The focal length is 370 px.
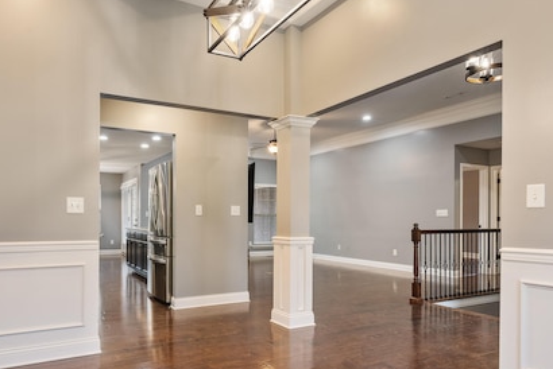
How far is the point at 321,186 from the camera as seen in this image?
10.00 meters

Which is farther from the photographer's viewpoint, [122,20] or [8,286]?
[122,20]

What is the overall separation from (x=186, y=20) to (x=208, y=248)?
8.46 feet

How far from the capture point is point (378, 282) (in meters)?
6.62

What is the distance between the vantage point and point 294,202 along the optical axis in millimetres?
3843

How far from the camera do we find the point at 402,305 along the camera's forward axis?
490 cm

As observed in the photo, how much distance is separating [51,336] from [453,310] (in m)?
4.41

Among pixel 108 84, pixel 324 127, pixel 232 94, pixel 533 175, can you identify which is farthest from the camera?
pixel 324 127

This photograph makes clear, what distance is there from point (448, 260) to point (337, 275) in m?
1.88

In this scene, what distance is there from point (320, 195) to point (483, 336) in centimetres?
651

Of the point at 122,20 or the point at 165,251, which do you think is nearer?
the point at 122,20

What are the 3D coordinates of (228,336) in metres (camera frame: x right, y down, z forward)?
(-0.45, 1.41, 3.32)

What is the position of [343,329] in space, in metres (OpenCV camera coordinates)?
(0.64, 1.45, 3.72)

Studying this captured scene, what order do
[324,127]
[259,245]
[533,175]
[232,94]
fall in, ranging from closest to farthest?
[533,175] < [232,94] < [324,127] < [259,245]

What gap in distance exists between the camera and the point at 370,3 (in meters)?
3.28

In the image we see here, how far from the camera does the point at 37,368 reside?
2374 millimetres

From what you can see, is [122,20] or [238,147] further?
[238,147]

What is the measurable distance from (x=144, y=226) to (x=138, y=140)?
182cm

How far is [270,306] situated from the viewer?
4.56 m

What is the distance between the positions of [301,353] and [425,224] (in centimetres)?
534

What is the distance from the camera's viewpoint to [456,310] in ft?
15.5

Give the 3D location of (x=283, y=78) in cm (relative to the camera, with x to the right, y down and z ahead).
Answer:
(4, -108, 399)

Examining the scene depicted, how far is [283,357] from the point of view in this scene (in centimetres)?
286
